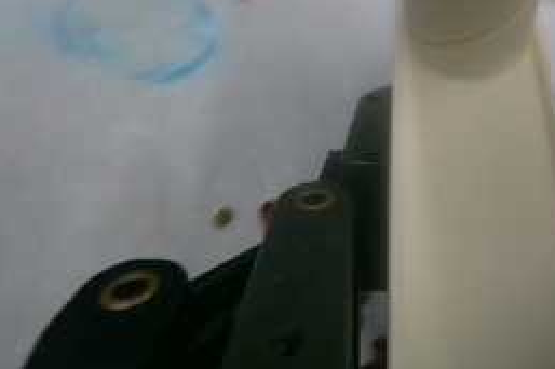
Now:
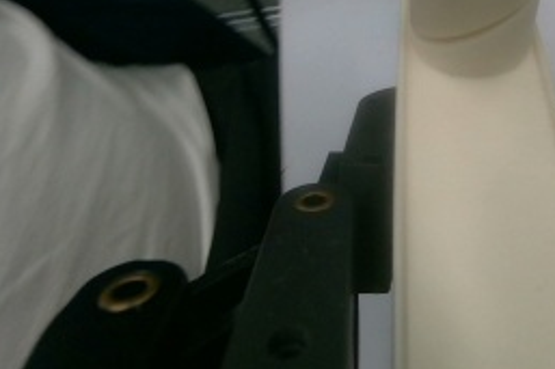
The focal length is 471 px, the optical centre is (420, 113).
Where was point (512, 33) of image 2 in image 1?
moved
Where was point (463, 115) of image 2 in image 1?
moved
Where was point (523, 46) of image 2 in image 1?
moved
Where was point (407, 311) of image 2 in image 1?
moved
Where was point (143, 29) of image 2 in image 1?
out of view
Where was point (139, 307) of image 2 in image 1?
on the gripper
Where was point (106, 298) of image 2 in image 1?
on the gripper
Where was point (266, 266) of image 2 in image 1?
on the gripper
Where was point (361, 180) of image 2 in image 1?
on the gripper
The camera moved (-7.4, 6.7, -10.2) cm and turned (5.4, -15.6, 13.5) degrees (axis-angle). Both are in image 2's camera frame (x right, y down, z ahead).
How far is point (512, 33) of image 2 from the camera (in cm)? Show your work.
Match in image 1: it moved, so can't triangulate
Depth by eye ≈ 9.2 cm
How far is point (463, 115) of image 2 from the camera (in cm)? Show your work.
Match in image 1: it moved, so can't triangulate
Depth by eye ≈ 8.8 cm
